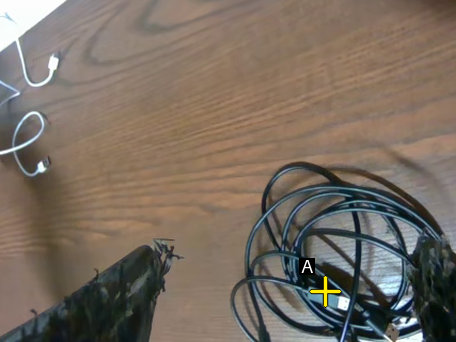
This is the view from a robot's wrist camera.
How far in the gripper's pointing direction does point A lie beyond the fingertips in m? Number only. 0.144
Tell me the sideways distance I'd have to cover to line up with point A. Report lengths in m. right by 0.040
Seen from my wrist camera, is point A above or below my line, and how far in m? down by 0.160
